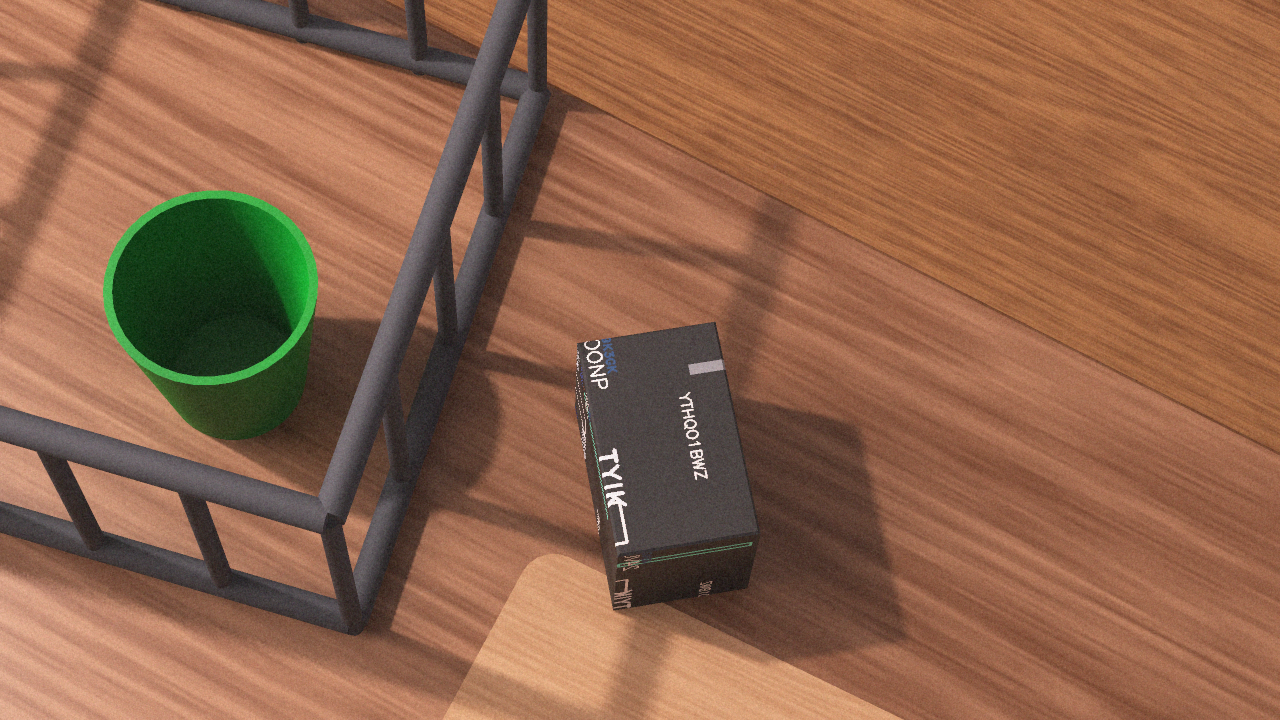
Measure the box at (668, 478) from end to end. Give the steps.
True size: about 9.4 cm
Edges: (642, 333), (691, 597)
Size in pixels = sqrt((691 - 642)^2 + (597 - 333)^2) = 269 px
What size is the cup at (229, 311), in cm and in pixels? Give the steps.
True size: about 8.6 cm
Edges: (146, 213), (301, 395)
Size in pixels = sqrt((301 - 146)^2 + (395 - 213)^2) = 239 px
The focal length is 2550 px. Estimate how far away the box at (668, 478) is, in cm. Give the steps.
Depth = focal length * true size / size in pixels = 2550 * 9.4 / 269 = 89.1 cm
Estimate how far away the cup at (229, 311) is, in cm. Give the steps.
Depth = focal length * true size / size in pixels = 2550 * 8.6 / 239 = 91.8 cm
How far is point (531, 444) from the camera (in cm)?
90.6
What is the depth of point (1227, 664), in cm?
88.4
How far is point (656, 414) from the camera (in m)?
0.846
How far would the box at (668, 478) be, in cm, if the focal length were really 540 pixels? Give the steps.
Depth = focal length * true size / size in pixels = 540 * 9.4 / 269 = 18.9 cm
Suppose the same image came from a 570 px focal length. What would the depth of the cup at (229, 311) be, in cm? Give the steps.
Depth = focal length * true size / size in pixels = 570 * 8.6 / 239 = 20.5 cm
